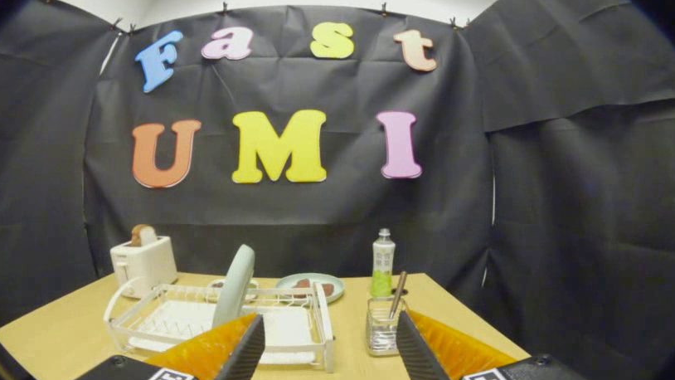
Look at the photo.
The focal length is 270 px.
### How far does the surface at x=495, y=237 lie from the point of view of this shot? (in cm) No need to be exact.
96 cm or so.

### Not the pixel distance, the real one: how far is the surface at x=412, y=126 from the surface at x=297, y=183? (in cm) No need to be exact.
Looks like 52 cm.

### distance from camera to the surface at x=345, y=192? (in cm) No need to be exact.
The surface at x=345, y=192 sits about 97 cm away.

### Tell me the distance from the camera to the surface at x=123, y=138. (in cm) No need to be exact.
About 82 cm from the camera.

### Estimate the distance between the camera and the surface at x=412, y=126. (in cm) No need to be exact.
I'd say 101 cm.

### camera to the surface at x=289, y=162 distance pls
(in cm) No need to be exact.
96 cm.

